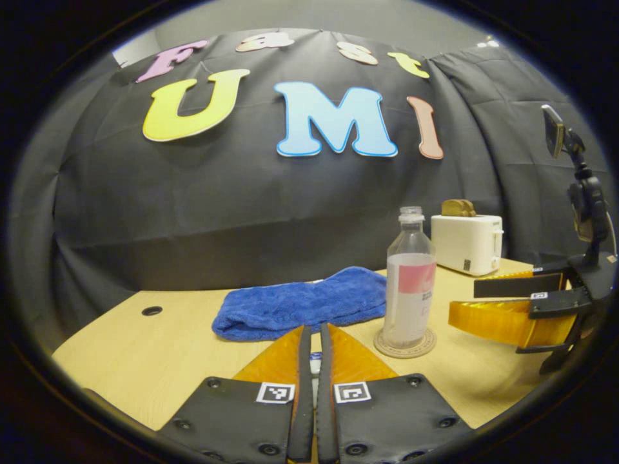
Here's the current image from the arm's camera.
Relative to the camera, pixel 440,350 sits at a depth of 19.3 cm.
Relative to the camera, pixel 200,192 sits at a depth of 49.9 cm.
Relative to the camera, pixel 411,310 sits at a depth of 20.9 cm.
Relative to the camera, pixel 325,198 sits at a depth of 56.0 cm.
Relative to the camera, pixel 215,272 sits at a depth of 52.3 cm.
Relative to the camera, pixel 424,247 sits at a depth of 20.7 cm.
